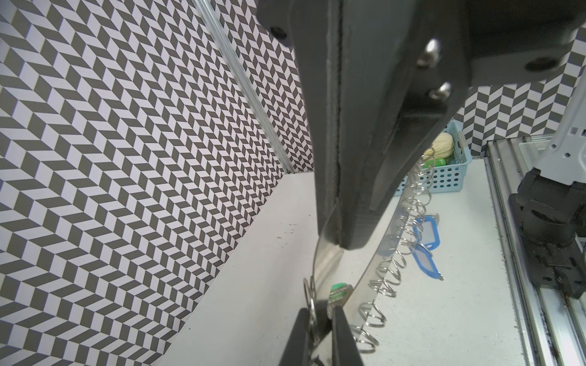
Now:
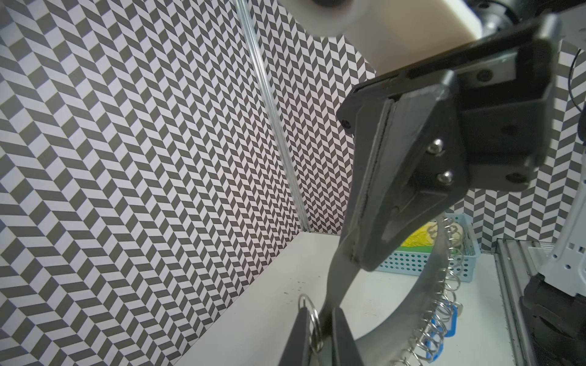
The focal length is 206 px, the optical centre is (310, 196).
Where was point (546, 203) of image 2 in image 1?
[543, 89]
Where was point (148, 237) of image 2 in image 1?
[110, 213]
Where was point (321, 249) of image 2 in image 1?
[308, 188]
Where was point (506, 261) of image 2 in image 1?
[496, 163]
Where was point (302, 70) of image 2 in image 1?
out of view
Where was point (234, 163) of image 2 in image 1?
[189, 110]
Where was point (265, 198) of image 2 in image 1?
[238, 145]
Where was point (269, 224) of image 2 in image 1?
[249, 173]
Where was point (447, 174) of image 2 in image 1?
moved
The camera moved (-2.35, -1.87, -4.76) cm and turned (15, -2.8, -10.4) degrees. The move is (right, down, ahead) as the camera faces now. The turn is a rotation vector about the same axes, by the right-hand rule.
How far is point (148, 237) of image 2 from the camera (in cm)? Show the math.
Same point in image 1: (110, 213)
Lens distortion: small
With the camera's turn undone = (110, 213) rotated by (-15, 2.8, 10.4) degrees = (118, 231)
Parallax in x = 118 - 148 = -30 px
Pixels from centre = 118 - 310 = -192 px
Depth = (focal length × move right - pixels from centre × move ahead) / parallax = (206 × (-2.35) - (-192) × (-4.76)) / (-30) = (-484.1 - 913.92) / (-30) = -1398.02 / (-30) = 46.6 cm
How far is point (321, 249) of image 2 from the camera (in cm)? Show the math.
Same point in image 1: (308, 188)
Lens distortion: small
With the camera's turn undone = (308, 188) rotated by (-15, 2.8, 10.4) degrees = (315, 243)
Parallax in x = 315 - 321 = -6 px, too small to triangulate
Depth by eye ≈ 78.1 cm
